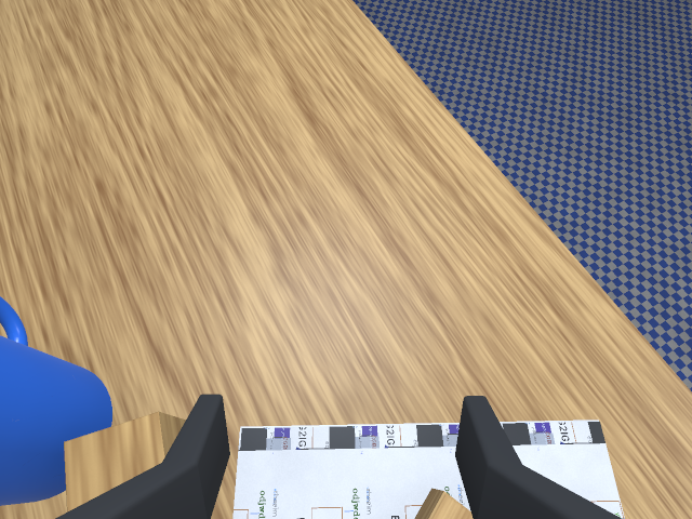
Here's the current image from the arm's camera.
[request] I'd like the distance from the camera to the block near [116, 455].
A) 23.0cm B) 10.5cm C) 50.3cm D) 4.8cm
[reply] A
[request] Please report the distance between the lens and the surface at [309, 76].
A) 27.9cm B) 42.1cm
[reply] B
[request] Tell me how far into the scene the surface at [77, 384] sits, measured from the camera.
A) 14.4cm B) 25.6cm
[reply] B
[request] When you look at this picture and think about how far things are from the camera, which would you say is nearer, the surface at [653, 110] or the surface at [47, 489]?
A) the surface at [47, 489] B) the surface at [653, 110]
[reply] A
[request] What's the range from the camera to the surface at [467, 98]?
A) 127.0cm B) 67.0cm C) 35.3cm D) 240.7cm
[reply] A
[request] Distance from camera: which is greater, the surface at [673, 48] or the surface at [690, 195]?
A) the surface at [673, 48] B) the surface at [690, 195]
[reply] A
[request] How much distance lies between the surface at [673, 48] and the block near [116, 455], point to point?
A) 358.1cm B) 180.0cm C) 90.5cm
[reply] B
